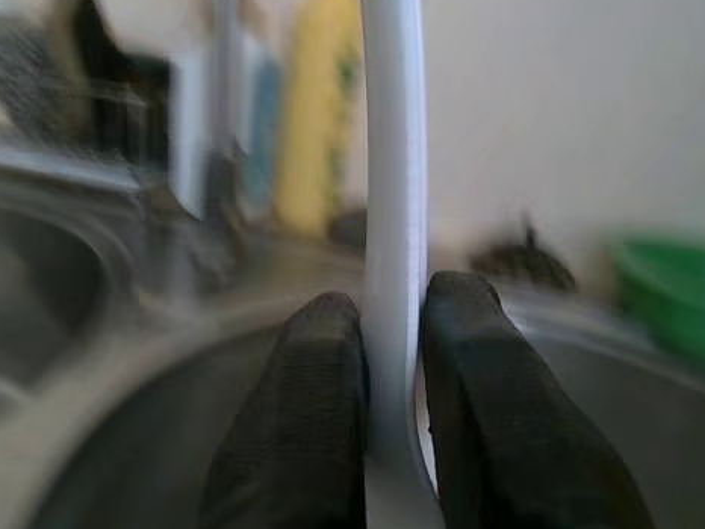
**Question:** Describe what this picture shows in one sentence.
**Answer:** Two dark gripper fingers hold a long, pale, thin handle upright over a metal sink, with a blurry yellow bottle-like item and a green bowl-like object in the background.

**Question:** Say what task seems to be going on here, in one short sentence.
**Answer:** The gripper seems to be moving a utensil at a sink.

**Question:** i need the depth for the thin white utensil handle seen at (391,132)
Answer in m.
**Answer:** 0.084 m.

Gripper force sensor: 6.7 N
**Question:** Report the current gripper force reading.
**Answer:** 6.7 N

